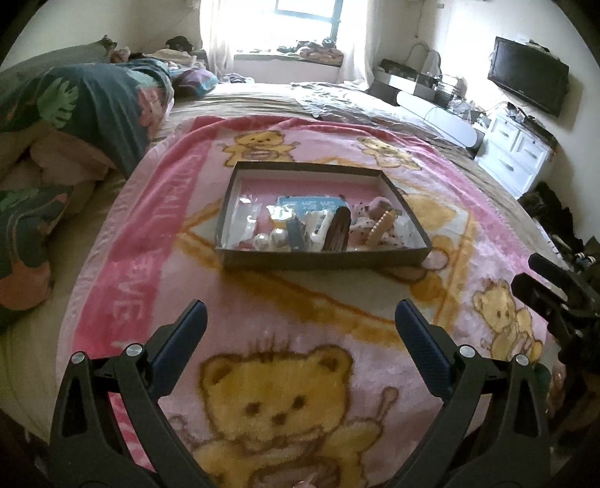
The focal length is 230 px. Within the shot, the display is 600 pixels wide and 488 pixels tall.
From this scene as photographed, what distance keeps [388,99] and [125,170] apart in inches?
106.38

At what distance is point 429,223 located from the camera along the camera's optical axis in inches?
16.11

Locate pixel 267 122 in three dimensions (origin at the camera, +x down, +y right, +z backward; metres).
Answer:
(-0.363, -0.100, -0.654)

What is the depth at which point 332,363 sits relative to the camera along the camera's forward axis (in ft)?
0.679

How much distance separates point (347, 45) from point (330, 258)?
306.9 cm

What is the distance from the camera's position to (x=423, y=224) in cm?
40.5

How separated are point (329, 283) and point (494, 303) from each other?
11.57 inches

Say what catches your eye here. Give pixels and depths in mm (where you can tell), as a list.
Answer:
- shallow dark box (322, 258): 279 mm
- blue card (313, 204): 391 mm
- wall television (529, 85)
- brown clip (339, 229): 338 mm
- white dresser (517, 154)
- pink blanket (187, 262): 282 mm

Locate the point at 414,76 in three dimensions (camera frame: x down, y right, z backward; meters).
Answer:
(-2.022, 1.431, -2.083)

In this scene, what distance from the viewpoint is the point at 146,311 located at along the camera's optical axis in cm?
22.1

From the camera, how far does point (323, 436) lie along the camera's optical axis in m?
0.151

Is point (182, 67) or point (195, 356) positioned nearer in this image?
point (195, 356)

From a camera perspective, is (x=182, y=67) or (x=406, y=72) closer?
(x=182, y=67)

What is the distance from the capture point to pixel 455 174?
0.620 meters

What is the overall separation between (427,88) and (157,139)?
244.8 cm

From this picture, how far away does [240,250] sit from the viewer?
260mm

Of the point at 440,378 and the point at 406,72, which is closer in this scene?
the point at 440,378

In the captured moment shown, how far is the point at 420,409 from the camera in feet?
0.553
